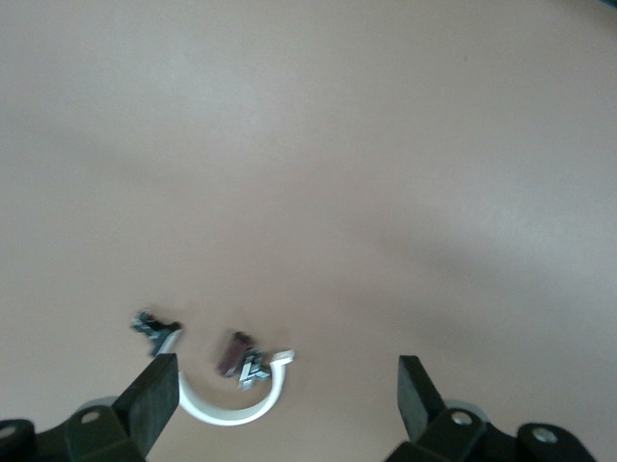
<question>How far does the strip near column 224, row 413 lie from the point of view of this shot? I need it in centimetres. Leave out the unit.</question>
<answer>56</answer>
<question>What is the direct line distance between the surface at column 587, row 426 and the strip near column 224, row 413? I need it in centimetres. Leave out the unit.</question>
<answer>54</answer>
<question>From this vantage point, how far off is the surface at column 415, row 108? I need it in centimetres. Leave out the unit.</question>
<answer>47</answer>
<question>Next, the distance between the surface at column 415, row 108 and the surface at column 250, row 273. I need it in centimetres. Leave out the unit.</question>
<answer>31</answer>
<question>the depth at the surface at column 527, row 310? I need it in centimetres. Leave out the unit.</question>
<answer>52</answer>
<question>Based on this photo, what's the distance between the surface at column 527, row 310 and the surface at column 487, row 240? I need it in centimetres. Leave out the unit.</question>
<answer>12</answer>
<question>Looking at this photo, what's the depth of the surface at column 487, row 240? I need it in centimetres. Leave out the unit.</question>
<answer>50</answer>
